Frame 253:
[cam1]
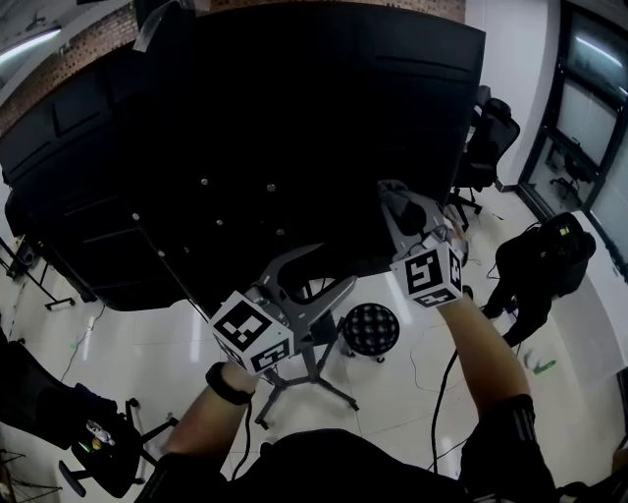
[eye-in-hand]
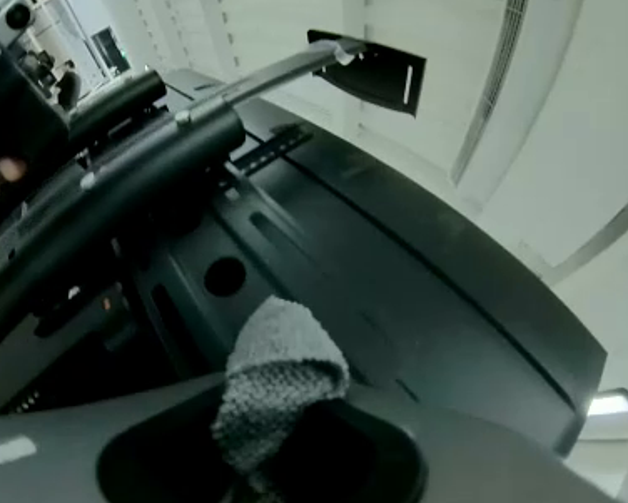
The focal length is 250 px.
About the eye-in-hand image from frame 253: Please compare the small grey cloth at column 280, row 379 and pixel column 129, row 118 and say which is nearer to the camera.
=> small grey cloth at column 280, row 379
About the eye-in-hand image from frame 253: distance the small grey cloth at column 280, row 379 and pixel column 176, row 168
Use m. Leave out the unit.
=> 0.177
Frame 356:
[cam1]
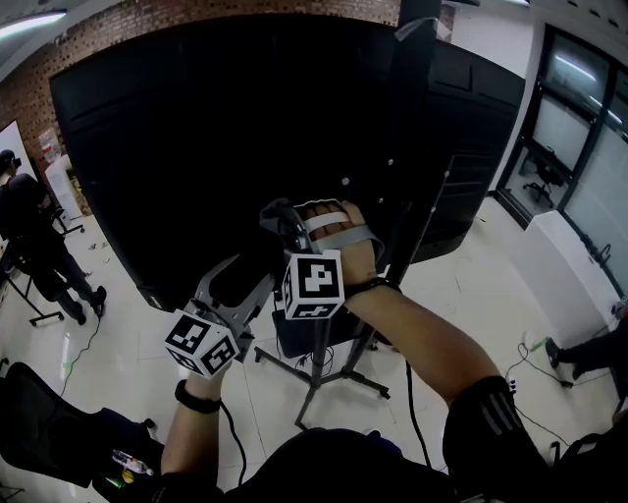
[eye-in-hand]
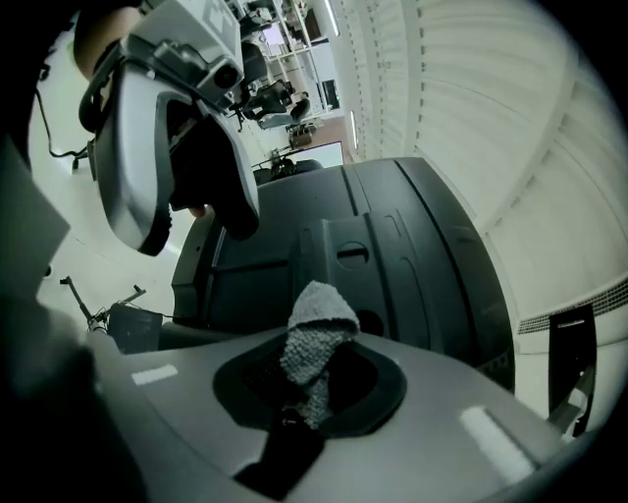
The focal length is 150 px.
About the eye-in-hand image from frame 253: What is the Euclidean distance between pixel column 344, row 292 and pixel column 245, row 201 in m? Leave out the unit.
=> 0.107
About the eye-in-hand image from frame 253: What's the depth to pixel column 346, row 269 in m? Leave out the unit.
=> 0.254
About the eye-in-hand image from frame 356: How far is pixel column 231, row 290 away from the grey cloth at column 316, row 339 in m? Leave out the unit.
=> 0.250
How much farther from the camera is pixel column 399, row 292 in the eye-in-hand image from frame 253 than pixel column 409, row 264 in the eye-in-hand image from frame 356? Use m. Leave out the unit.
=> 0.123
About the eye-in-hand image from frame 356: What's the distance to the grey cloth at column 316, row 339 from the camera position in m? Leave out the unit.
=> 0.067
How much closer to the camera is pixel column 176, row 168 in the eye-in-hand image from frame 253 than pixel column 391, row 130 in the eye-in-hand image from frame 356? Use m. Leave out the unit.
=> 2.185
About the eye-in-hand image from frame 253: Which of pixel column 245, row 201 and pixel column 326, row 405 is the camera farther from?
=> pixel column 245, row 201
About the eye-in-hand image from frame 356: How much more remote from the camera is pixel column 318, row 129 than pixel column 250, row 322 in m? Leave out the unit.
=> 3.824
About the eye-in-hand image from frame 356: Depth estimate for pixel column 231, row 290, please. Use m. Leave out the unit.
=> 0.258
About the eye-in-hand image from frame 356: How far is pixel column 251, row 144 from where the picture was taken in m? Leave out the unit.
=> 2.660
